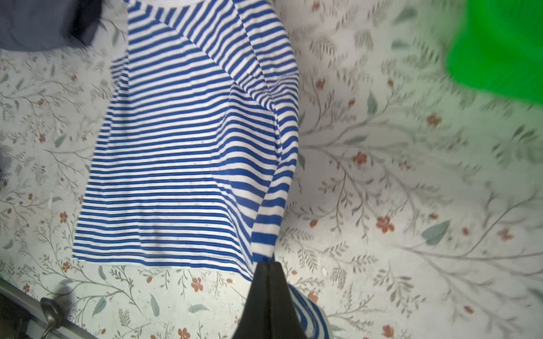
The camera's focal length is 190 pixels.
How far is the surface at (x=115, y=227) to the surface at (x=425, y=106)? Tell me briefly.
Looks like 44.8 cm.

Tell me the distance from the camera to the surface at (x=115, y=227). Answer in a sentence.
That's 28.4 cm.

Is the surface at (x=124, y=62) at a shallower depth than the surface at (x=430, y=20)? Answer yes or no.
no

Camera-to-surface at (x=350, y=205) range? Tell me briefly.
About 23.1 cm.

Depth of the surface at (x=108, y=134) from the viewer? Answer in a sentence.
That's 31.4 cm.

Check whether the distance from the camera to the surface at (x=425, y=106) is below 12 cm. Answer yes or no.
no

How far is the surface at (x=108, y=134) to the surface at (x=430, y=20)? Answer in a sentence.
I get 49.1 cm.

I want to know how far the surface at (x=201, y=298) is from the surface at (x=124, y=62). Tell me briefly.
Looks like 39.0 cm.

